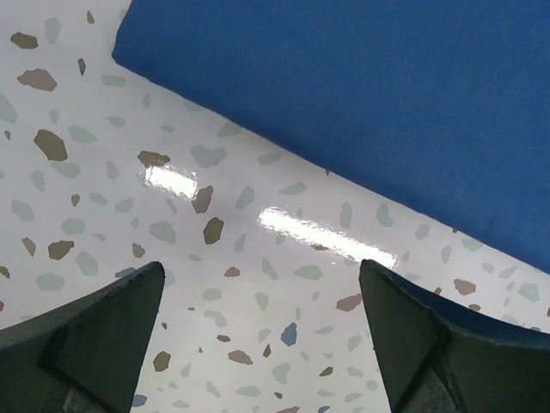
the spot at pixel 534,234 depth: 23.5 cm.
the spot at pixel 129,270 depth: 23.4 cm.
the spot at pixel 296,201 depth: 22.5 cm.
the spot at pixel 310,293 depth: 24.9 cm.
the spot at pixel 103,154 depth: 20.8 cm.
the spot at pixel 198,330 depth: 25.4 cm.
